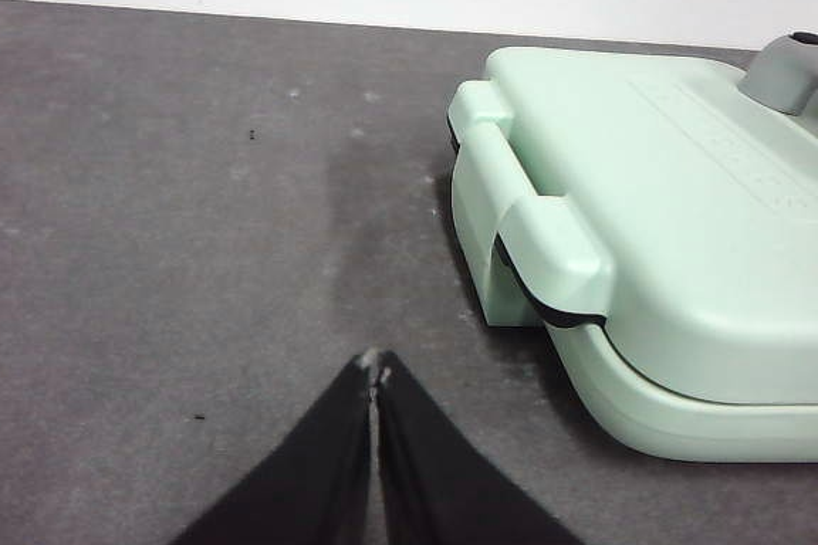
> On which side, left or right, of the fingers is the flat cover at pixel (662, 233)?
right
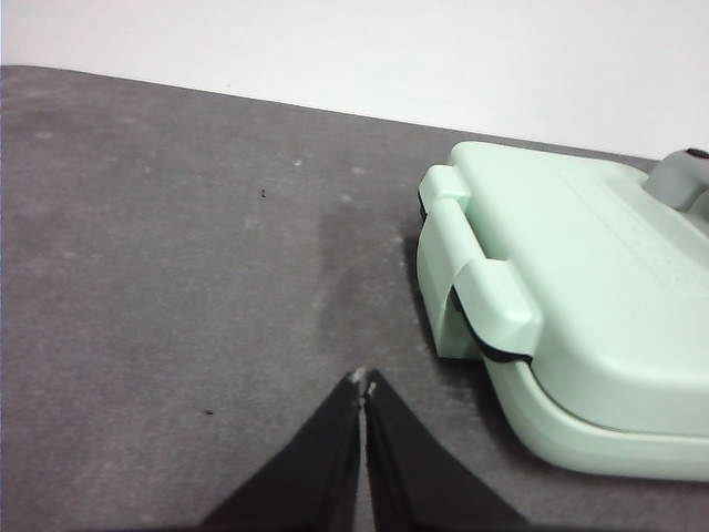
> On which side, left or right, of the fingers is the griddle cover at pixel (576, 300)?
right
